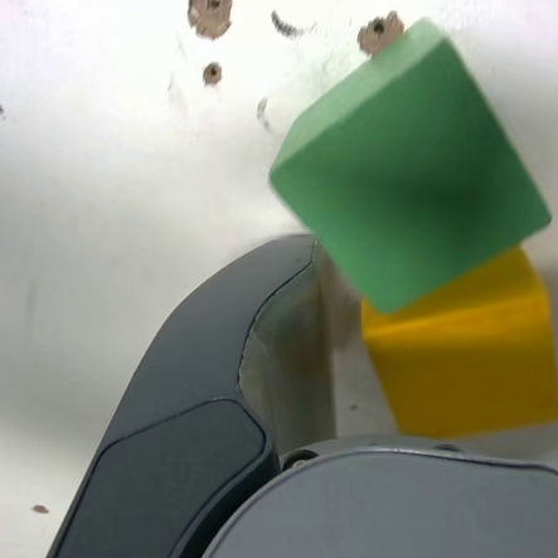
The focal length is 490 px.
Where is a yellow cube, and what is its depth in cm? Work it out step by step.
Location: (462, 350)
Endpoints: (382, 386), (552, 328)
Apparent span = √((552 − 382)² + (386 − 328)²) = 180 px
True span ≈ 4.0 cm
Depth = focal length × true span / apparent span = 490 × 4.0 / 180 = 10.9 cm
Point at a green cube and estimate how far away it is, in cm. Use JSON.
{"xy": [404, 160], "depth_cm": 8.7}
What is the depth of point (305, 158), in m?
0.09
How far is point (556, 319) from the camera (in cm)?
15.1
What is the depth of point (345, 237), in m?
0.10
